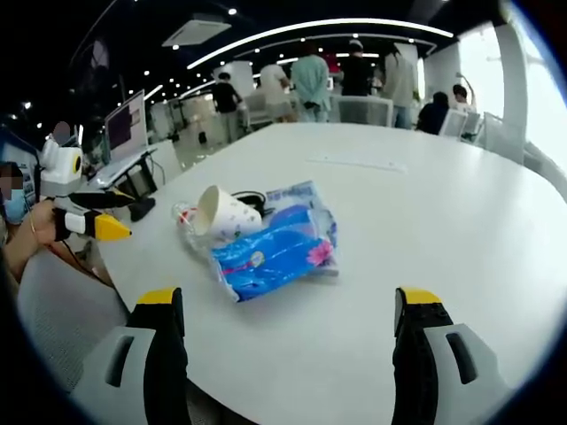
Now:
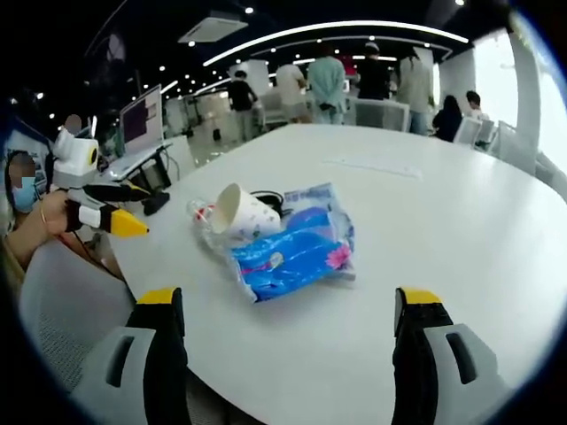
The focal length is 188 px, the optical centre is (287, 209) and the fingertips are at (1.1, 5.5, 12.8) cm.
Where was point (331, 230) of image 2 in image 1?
[312, 227]
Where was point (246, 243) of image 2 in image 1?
[227, 243]
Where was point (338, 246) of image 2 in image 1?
[319, 243]
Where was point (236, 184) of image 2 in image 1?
[215, 186]
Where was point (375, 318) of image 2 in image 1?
[361, 314]
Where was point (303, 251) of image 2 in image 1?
[284, 250]
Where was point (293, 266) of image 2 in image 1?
[274, 265]
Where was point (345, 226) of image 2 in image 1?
[327, 222]
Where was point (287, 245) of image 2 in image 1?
[267, 244]
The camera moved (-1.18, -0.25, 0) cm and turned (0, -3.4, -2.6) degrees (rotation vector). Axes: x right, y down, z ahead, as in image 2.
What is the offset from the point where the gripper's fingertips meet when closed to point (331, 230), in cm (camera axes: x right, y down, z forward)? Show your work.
Match in image 1: (312, 227)
Lens distortion: small
Without the rotation = (312, 227) rotated by (0, 3.4, 2.6) degrees = (323, 229)
Parallax in x = 323 - 331 = -8 px, too small to triangulate
Depth: about 23.2 cm
Right of the camera: about 5.6 cm
Down from the camera: about 2.7 cm
Offset = (right, down, depth) - fingertips = (5.6, 2.7, 23.2) - (1.1, 5.5, 12.8) = (4.5, -2.8, 10.4) cm
Is that point where the fingertips would close? no
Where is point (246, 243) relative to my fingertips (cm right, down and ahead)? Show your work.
Match in image 1: (227, 243)
Lens distortion: small
Without the rotation = (227, 243) rotated by (0, 3.4, 2.6) degrees = (238, 240)
Parallax in x = 238 - 246 = -8 px, too small to triangulate
Depth: about 25.4 cm
Right of the camera = (x - centre x) * depth / focal length = (246 - 287) * 25.4 / 188 = -5.5 cm
Down from the camera = (y - centre y) * depth / focal length = (243 - 209) * 25.4 / 188 = 4.6 cm
Offset = (right, down, depth) - fingertips = (-5.5, 4.6, 25.4) - (1.1, 5.5, 12.8) = (-6.6, -0.9, 12.6) cm
Is that point where the fingertips would close? no
